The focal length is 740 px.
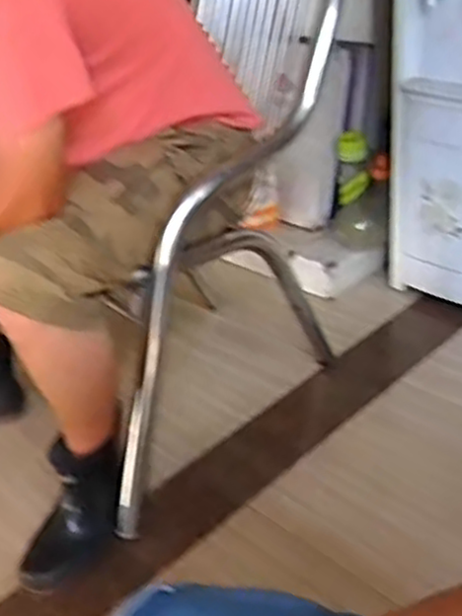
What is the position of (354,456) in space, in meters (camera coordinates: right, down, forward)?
(0.214, 0.256, 1.237)

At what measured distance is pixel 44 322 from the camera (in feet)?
2.949

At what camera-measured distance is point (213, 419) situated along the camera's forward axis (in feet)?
4.540

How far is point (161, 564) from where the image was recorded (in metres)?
1.130

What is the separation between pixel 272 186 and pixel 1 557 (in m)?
1.050

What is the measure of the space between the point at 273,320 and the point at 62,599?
80.3 cm

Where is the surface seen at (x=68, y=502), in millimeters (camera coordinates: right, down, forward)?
(-241, 294, 1099)

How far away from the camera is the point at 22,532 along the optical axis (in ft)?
3.878

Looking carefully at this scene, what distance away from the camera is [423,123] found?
4.655 ft

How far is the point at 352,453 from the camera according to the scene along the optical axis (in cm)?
124.3

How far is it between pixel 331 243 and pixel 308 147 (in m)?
0.228

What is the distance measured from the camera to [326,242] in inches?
65.79

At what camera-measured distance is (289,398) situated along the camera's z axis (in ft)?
4.572

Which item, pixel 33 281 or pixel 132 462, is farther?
pixel 132 462

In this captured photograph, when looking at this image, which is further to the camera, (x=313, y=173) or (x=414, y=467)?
(x=313, y=173)

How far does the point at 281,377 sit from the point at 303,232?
405 mm

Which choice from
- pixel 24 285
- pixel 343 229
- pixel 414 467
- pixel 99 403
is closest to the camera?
pixel 24 285

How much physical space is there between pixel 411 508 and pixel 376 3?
103.6cm

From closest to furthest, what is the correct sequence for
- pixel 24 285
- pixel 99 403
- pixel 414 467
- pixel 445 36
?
pixel 24 285 → pixel 99 403 → pixel 414 467 → pixel 445 36

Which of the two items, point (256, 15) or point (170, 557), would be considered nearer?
point (170, 557)

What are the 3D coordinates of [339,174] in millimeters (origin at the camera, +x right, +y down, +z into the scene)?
(259, -313, 1753)

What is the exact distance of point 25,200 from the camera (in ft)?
2.944

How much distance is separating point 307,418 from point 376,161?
0.659m
